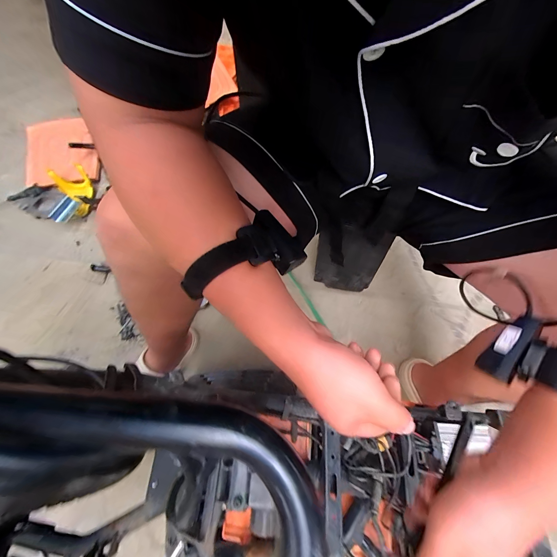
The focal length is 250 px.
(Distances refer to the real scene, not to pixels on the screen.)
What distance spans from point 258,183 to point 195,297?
0.173 metres

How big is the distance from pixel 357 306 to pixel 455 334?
296 mm

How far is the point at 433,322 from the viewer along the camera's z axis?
2.545ft

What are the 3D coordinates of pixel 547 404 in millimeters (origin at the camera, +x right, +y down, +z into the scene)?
(218, 102, 207)

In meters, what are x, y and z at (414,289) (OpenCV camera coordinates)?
(0.429, 0.034, 0.801)

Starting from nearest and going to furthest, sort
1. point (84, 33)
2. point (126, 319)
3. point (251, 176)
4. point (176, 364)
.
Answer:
point (84, 33) → point (251, 176) → point (176, 364) → point (126, 319)

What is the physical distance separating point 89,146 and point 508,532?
4.830 feet

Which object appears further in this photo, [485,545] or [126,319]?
[126,319]

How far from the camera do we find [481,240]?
0.355 metres

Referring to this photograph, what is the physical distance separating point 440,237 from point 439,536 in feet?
1.180

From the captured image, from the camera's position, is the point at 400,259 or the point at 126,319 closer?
the point at 126,319

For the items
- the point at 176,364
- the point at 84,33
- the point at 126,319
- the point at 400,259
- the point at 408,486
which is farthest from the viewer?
the point at 400,259

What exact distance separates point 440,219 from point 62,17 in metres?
0.448

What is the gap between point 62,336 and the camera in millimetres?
713

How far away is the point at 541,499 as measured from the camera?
0.595 feet

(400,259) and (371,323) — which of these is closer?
(371,323)

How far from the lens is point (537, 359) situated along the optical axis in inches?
9.04

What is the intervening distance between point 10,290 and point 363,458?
38.70 inches

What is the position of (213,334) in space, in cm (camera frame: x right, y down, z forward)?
(-18.6, 15.8, 72.4)

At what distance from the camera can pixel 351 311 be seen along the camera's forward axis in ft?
2.547

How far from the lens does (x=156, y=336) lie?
455 millimetres

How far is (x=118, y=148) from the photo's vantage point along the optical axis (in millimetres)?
200

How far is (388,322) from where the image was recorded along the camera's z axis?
0.759 m
